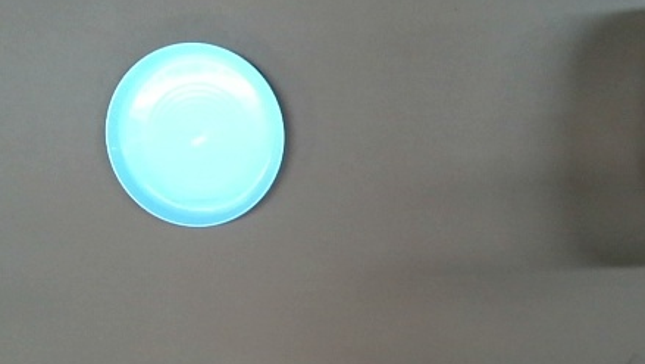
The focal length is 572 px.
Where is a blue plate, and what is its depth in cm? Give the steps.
Location: (195, 136)
Edges: (195, 44), (195, 227)
Apparent size = 227 − 44 = 183 px
Real size ≈ 18.5 cm
Distance = focal length × real size ÷ apparent size = 572 × 18.5 ÷ 183 = 57.8 cm
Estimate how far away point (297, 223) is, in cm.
60.9
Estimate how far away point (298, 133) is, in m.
0.59
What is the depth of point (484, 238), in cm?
60.1
